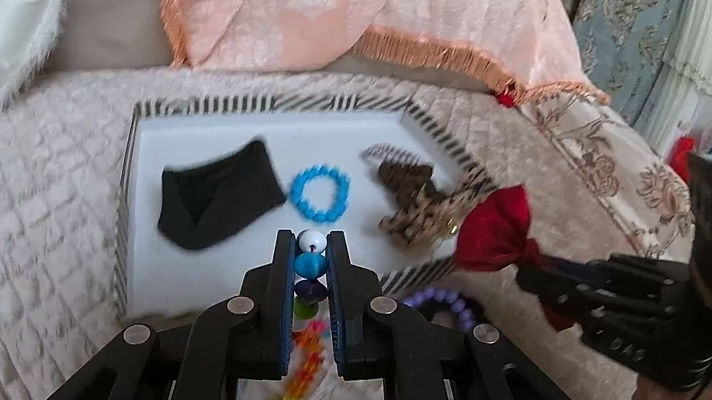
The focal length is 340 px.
Is the black scrunchie seen at (207, 202)'s width under 10 centimeters?
Yes.
Say the depth of the black scrunchie seen at (207, 202). Answer in centimetres. No need to be exact.
21 centimeters.
What's the z-distance of the striped tray seen at (159, 278) from the camera (centimetres)? No need to be exact.
20 centimeters.
How far apart are the striped tray seen at (159, 278) and the black scrunchie seen at (207, 202) in real space, point to point (centimetres)? No need to be exact.
6 centimeters.
